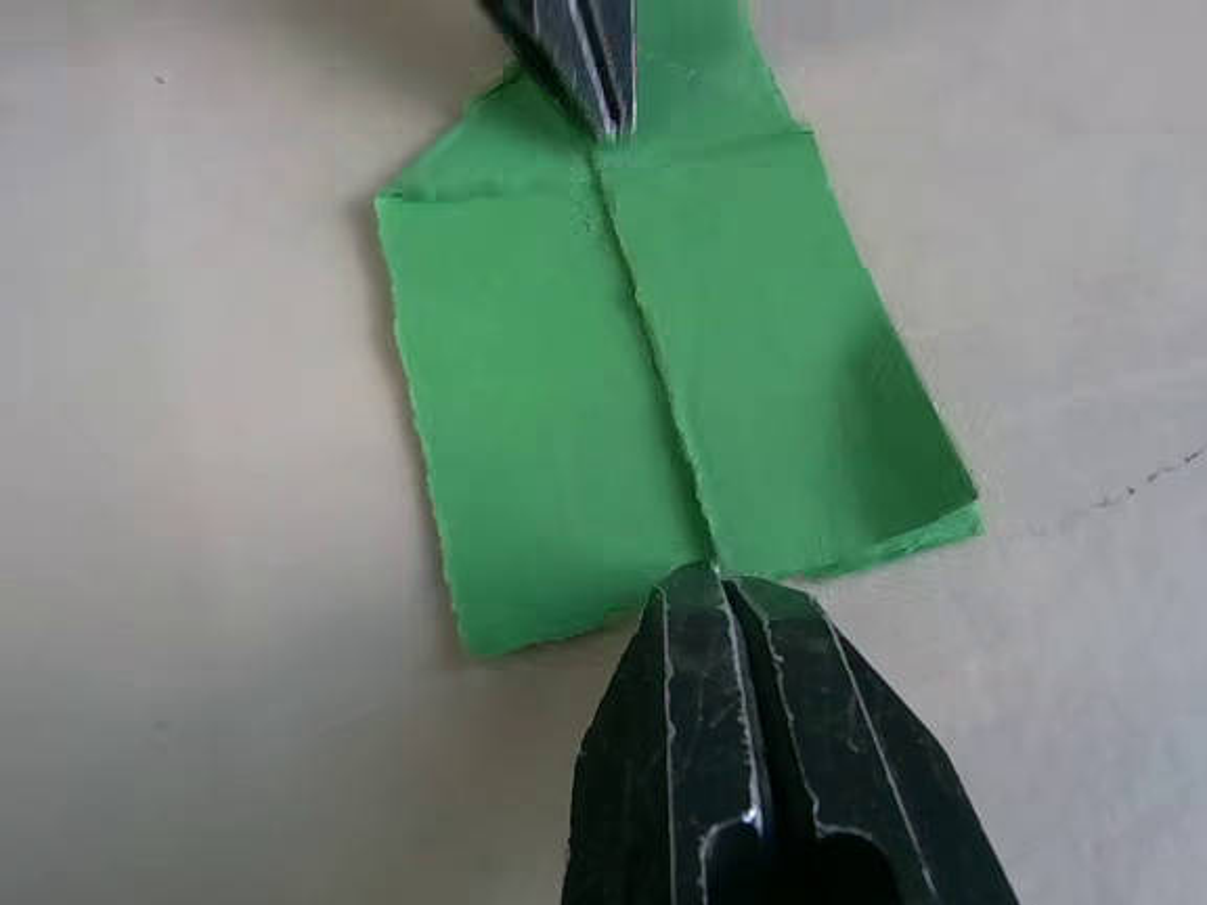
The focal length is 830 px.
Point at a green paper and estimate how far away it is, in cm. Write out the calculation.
Position in the image: (663, 378)
Edge pixels: (404, 366), (857, 259)
Apparent size = √((857 - 404)² + (366 - 259)²) = 465 px
Physical size ≈ 7.0 cm
Depth = focal length × physical size / apparent size = 830 × 7.0 / 465 = 12.5 cm
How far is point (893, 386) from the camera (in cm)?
11.7
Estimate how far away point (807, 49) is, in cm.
14.0
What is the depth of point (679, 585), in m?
0.088
